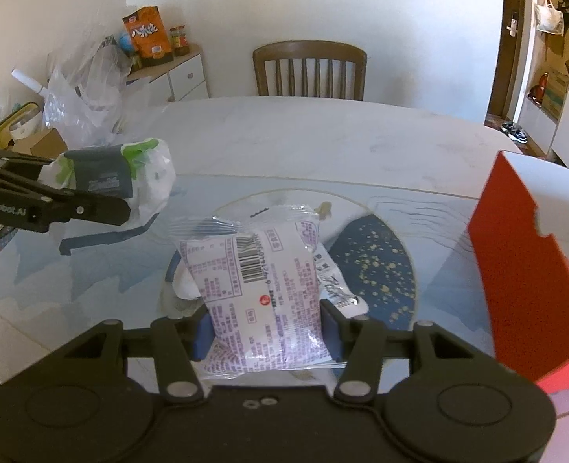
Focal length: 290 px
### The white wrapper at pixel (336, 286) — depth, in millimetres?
It's 251mm away.

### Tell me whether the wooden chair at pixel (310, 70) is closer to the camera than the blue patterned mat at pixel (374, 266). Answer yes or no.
no

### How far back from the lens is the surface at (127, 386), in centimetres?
Somewhere near 5.0cm.

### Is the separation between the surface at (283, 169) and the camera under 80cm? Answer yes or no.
yes

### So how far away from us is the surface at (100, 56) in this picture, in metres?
Looks like 0.489m.

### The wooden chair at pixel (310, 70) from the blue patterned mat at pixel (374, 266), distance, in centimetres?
Estimated: 106.4cm.

